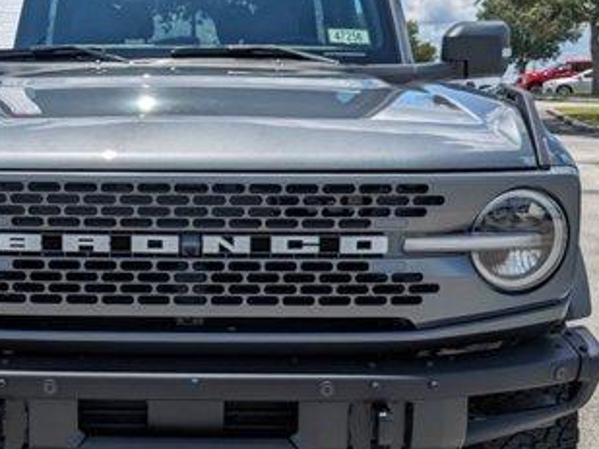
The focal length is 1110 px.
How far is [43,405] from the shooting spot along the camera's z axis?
2.43 metres

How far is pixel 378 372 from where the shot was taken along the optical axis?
2510 mm

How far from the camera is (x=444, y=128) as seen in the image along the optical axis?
2.77 metres

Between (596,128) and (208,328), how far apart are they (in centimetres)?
2297

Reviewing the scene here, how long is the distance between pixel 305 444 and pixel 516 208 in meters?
0.73

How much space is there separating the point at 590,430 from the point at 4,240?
2.76 m

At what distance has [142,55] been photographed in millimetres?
3909

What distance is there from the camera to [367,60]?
4052mm

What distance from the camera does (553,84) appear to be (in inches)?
2051

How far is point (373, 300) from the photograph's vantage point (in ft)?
8.35

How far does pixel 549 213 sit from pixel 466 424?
1.72 feet

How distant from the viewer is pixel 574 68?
178ft

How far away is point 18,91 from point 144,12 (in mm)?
1124

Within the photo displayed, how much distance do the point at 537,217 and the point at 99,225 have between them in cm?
101

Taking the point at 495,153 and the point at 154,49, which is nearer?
the point at 495,153

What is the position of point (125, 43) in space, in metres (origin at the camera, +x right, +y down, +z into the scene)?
(-0.63, -0.66, 4.01)

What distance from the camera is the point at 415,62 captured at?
408 centimetres

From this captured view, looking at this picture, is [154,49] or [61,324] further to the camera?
[154,49]

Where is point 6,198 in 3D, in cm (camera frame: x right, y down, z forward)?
(-65, -6, 242)

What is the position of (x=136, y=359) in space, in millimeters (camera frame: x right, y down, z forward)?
(-367, 305, 2493)
